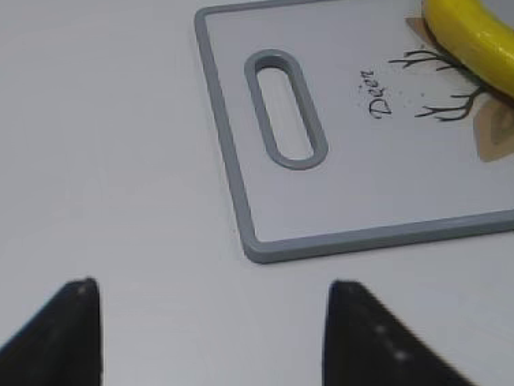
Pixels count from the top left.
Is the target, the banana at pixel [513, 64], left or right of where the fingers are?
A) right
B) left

A)

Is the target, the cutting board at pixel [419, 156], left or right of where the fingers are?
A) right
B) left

A)

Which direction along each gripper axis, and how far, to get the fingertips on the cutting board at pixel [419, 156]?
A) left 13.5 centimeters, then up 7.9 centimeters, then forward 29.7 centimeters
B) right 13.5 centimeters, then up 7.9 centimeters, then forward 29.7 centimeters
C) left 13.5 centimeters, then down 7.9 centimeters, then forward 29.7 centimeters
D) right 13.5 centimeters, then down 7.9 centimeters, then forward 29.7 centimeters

D)

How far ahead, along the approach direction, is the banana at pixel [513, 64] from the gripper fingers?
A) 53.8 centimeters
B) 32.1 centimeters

B)

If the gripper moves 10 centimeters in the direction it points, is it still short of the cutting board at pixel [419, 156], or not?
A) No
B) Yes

B)

